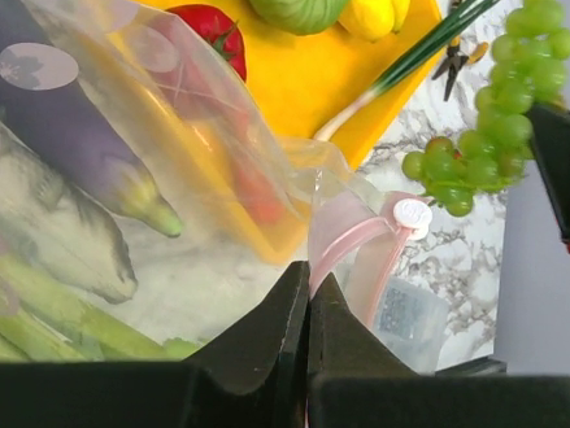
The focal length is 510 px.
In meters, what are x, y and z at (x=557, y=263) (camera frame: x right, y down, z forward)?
(0.474, 0.087, 0.842)

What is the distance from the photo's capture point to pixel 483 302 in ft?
2.778

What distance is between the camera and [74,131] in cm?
24.2

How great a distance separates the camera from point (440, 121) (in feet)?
2.333

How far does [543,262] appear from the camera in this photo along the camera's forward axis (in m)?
0.858

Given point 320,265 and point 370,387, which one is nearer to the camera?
point 370,387

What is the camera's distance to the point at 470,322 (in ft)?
2.674

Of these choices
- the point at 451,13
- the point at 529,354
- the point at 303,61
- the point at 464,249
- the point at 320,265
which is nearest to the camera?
the point at 320,265

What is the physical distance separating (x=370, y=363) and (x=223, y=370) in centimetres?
2.3

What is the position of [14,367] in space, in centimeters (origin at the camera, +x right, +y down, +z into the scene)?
(-1.8, 1.1, 3.6)

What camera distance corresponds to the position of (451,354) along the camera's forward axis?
2.541 ft

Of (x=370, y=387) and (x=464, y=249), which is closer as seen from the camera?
(x=370, y=387)

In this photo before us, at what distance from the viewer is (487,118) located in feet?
0.939

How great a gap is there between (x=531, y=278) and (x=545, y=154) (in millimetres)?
670

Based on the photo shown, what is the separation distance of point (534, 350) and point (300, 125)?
0.644 m

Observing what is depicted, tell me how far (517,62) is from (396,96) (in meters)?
0.268

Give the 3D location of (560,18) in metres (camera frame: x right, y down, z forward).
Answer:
(0.149, -0.106, 0.263)

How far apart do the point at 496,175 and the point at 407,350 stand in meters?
0.419

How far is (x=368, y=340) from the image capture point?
90 millimetres

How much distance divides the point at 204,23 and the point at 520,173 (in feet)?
0.764

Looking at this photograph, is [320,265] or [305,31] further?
[305,31]

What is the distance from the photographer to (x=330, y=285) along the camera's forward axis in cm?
12.3

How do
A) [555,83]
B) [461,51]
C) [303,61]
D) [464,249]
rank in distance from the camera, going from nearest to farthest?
[555,83], [303,61], [461,51], [464,249]
